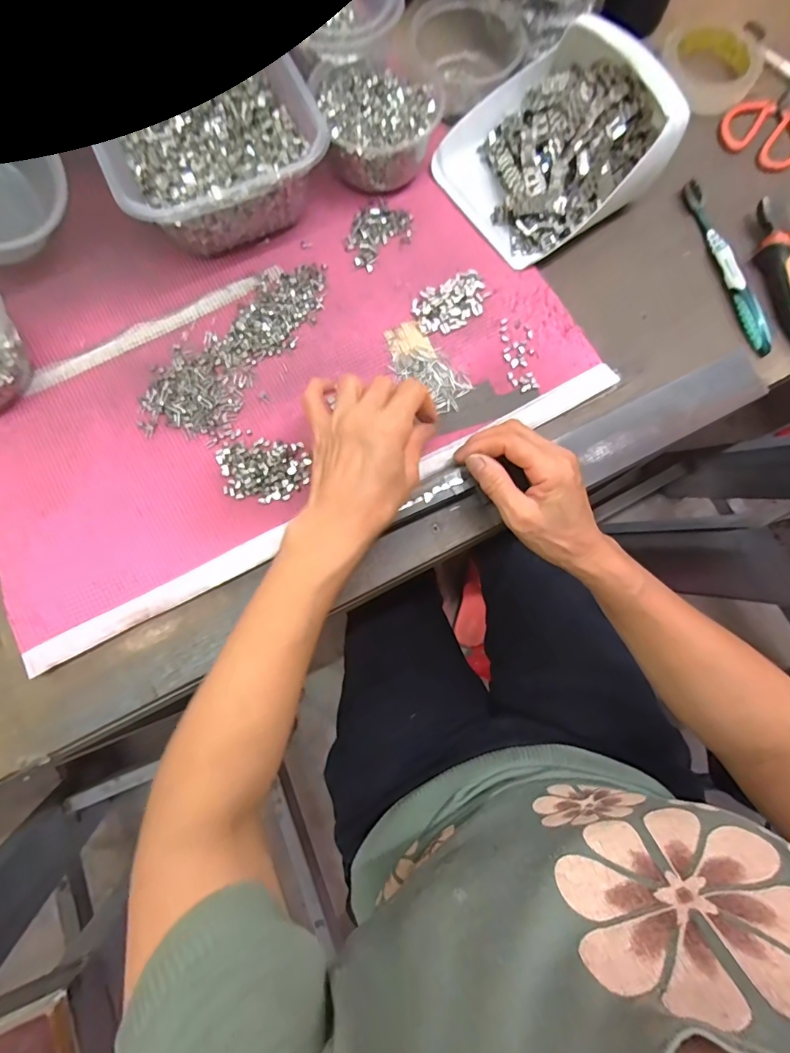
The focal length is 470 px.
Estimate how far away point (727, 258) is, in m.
0.439
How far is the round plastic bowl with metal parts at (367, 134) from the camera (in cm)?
43.7
